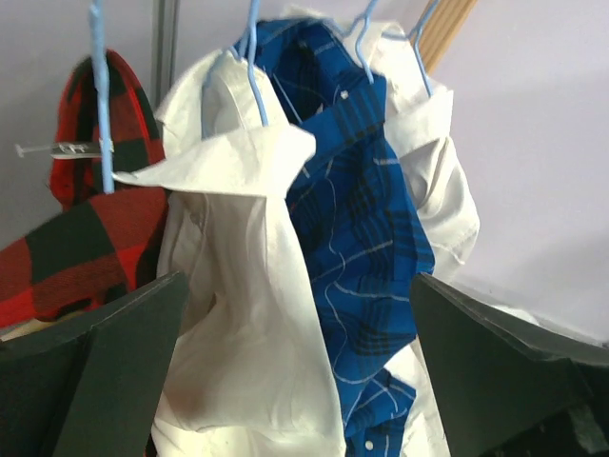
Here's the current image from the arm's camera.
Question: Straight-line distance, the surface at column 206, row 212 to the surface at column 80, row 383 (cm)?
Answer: ~23.5 cm

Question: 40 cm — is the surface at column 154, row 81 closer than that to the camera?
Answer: no

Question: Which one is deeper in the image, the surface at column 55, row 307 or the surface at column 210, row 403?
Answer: the surface at column 210, row 403

